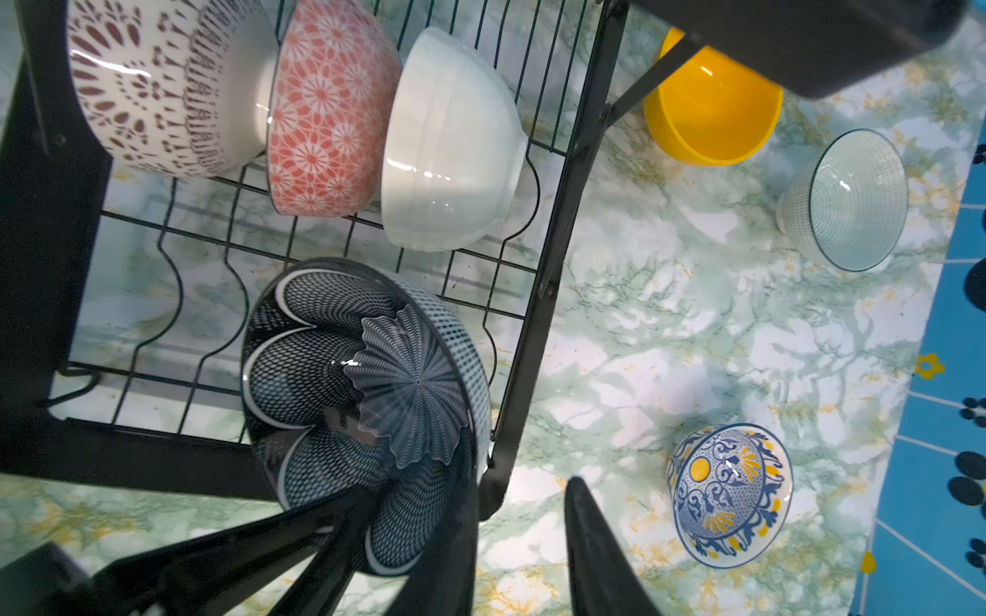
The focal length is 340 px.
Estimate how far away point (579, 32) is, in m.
0.28
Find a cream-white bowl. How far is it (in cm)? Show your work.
Pixel: (457, 139)
Edges: (387, 131), (523, 158)
Span in pixels = √((523 - 387)² + (158 - 131)²) = 139 px
Actual span ≈ 7.3 cm
Distance from the camera = focal length · actual span / span in pixels = 340 · 7.3 / 139 = 17.9 cm
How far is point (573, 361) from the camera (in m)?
0.32
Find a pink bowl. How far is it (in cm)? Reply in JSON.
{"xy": [337, 78], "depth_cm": 15.2}
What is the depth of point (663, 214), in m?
0.33
